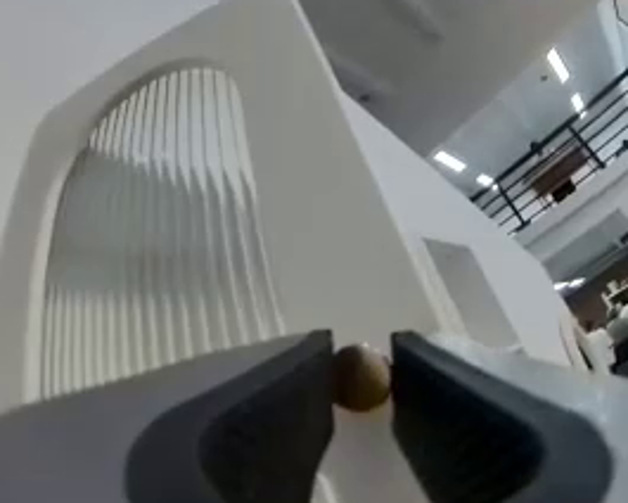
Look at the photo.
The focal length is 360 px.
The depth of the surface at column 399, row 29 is 4280 millimeters.
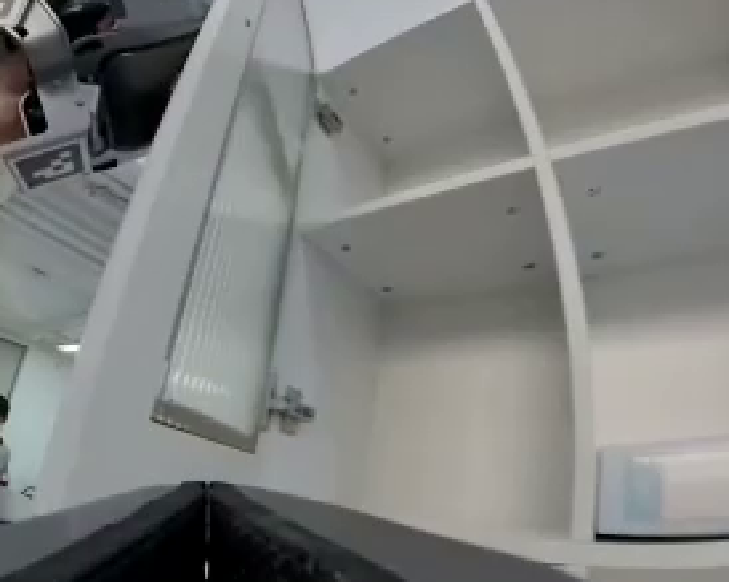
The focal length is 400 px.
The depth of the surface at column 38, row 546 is 55 millimeters.
